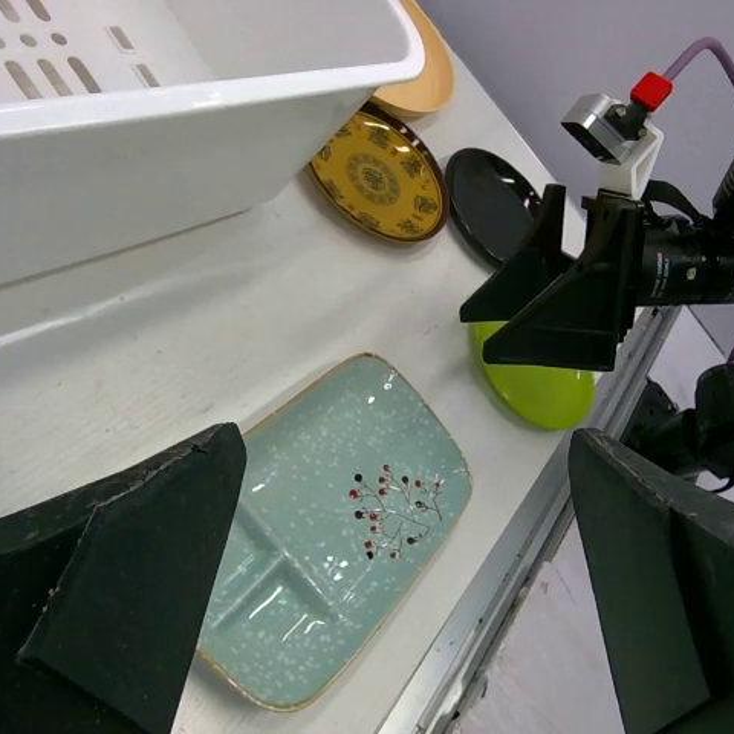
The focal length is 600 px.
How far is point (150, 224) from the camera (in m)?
0.345
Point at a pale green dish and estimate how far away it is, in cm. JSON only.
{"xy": [302, 597], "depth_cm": 34.6}
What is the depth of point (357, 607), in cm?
35.9
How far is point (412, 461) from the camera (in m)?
0.434
